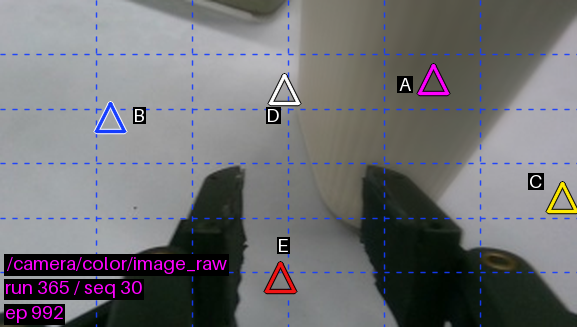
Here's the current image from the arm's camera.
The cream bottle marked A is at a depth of 101 mm.
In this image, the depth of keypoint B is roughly 201 mm.
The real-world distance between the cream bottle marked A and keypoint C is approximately 122 mm.
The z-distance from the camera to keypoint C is 177 mm.
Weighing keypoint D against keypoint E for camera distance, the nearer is keypoint E.
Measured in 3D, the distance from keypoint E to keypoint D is 106 mm.
